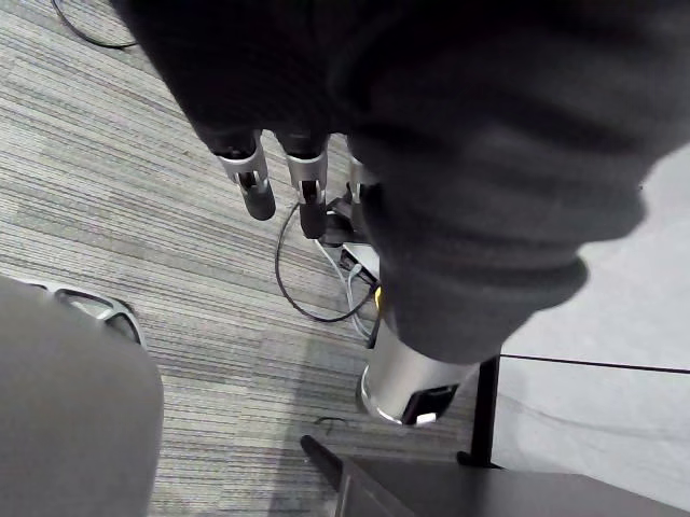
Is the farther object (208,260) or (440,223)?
(208,260)

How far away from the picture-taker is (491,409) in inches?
29.67

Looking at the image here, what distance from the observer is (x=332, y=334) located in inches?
26.18

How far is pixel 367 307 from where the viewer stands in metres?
0.70

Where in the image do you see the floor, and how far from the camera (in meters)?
[129, 215], 0.536 meters

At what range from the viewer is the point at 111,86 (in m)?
0.55

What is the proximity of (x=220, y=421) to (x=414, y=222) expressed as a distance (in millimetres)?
604

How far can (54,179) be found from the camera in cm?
49.7

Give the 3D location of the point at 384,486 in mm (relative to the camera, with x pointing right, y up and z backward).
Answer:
(31, -226, -336)

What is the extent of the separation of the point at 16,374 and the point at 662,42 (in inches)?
9.07

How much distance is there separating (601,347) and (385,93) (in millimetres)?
722

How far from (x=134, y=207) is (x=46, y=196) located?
0.374 feet

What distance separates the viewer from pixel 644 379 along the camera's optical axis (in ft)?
1.71

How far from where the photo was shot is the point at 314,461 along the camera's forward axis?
0.55 metres

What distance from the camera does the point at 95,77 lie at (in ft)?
1.78

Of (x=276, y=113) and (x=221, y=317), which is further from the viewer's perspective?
(x=221, y=317)

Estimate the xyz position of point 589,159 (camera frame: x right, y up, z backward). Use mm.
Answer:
(34, 16, -47)

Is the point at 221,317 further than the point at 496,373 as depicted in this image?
No
